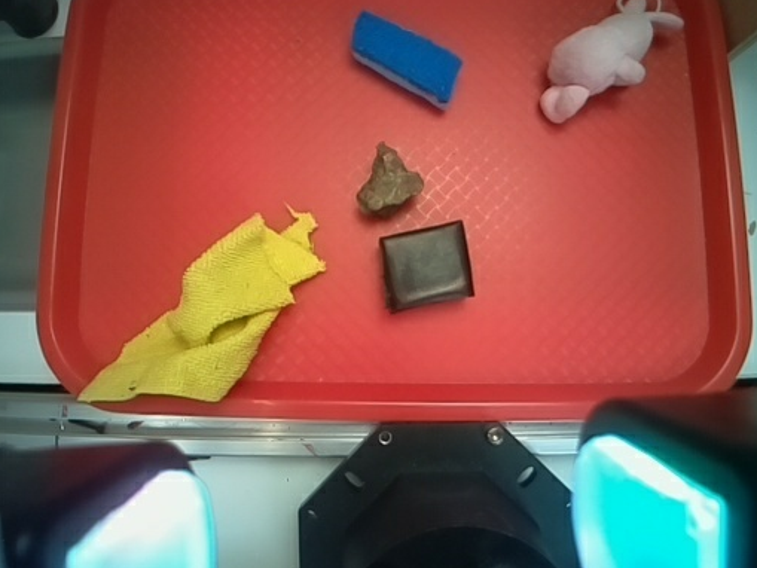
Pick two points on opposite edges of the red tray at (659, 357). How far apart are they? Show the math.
True size: about 41.8 cm
Edges: (49, 170), (738, 170)
Size in pixels = 738 - 49 = 689 px
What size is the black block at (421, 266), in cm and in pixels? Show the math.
True size: about 4.9 cm
Edges: (383, 274), (468, 258)
Size in pixels = sqrt((468 - 383)^2 + (274 - 258)^2) = 86 px
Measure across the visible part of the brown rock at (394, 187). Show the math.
True size: about 2.9 cm
Edges: (368, 176), (415, 196)
Size in pixels = sqrt((415 - 368)^2 + (196 - 176)^2) = 51 px
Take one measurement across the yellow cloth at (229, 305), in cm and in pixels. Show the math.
True size: about 13.4 cm
Edges: (152, 395), (309, 214)
Size in pixels = sqrt((309 - 152)^2 + (395 - 214)^2) = 240 px
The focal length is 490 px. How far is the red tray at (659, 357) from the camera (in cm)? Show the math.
Depth = focal length * true size / size in pixels = 490 * 41.8 / 689 = 29.7 cm
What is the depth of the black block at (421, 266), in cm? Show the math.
Depth = focal length * true size / size in pixels = 490 * 4.9 / 86 = 27.9 cm
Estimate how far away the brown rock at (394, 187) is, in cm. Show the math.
Depth = focal length * true size / size in pixels = 490 * 2.9 / 51 = 27.9 cm
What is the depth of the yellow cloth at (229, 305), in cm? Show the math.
Depth = focal length * true size / size in pixels = 490 * 13.4 / 240 = 27.4 cm
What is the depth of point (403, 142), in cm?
29.9
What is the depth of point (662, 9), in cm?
30.5
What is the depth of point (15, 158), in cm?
29.7
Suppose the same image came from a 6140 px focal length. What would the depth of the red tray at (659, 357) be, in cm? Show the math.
Depth = focal length * true size / size in pixels = 6140 * 41.8 / 689 = 372.5 cm
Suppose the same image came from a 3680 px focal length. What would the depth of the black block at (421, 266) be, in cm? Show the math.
Depth = focal length * true size / size in pixels = 3680 * 4.9 / 86 = 209.7 cm
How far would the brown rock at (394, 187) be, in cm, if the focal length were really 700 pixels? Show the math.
Depth = focal length * true size / size in pixels = 700 * 2.9 / 51 = 39.8 cm
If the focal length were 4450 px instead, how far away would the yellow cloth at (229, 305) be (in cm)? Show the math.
Depth = focal length * true size / size in pixels = 4450 * 13.4 / 240 = 248.5 cm
